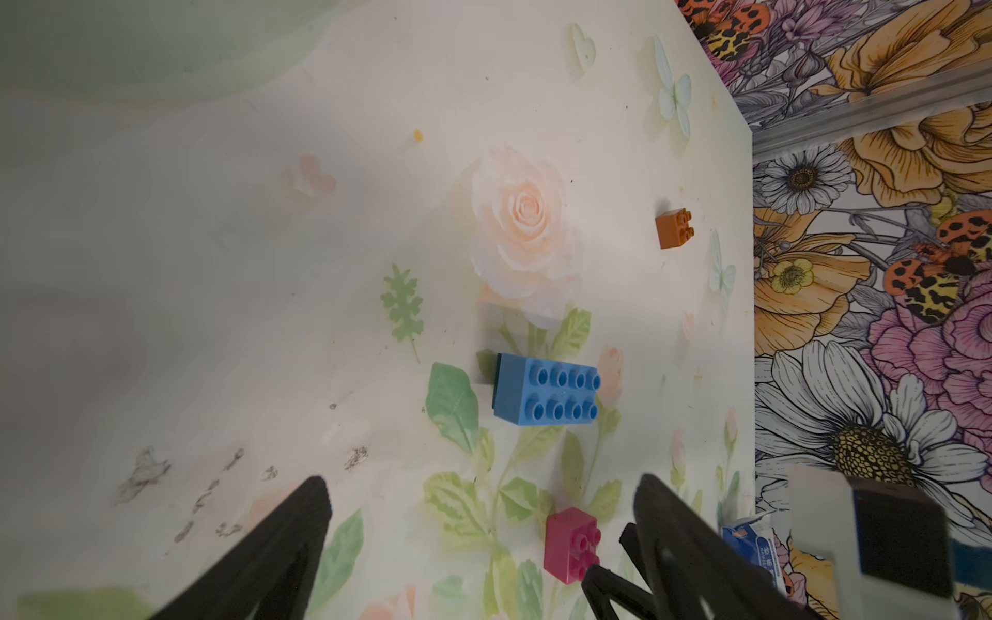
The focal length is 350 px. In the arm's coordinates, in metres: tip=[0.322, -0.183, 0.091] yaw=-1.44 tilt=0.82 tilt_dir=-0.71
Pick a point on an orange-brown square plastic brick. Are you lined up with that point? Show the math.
Orange-brown square plastic brick: at (672, 228)
Spot straight below the gripper: (369, 421)
Error right in the image ≈ 0.315 m
Error up in the image ≈ 0.130 m
Image right, in the arm's axes = (cos(yaw), sin(yaw)) = (cos(-1.44), sin(-1.44)) = (0.130, -0.991)
Image up, in the arm's axes = (-sin(yaw), cos(yaw)) = (0.991, 0.130)
Move = error right * image right + error up * image up = 0.315 * (0.130, -0.991) + 0.130 * (0.991, 0.130) = (0.170, -0.295) m
New position = tip + move = (0.322, -0.183) + (0.170, -0.295) = (0.492, -0.478) m
Length of the move = sqrt(0.170^2 + (-0.295)^2) = 0.340 m
Lined up (within 0.02 m)? 0.340 >= 0.02, so no
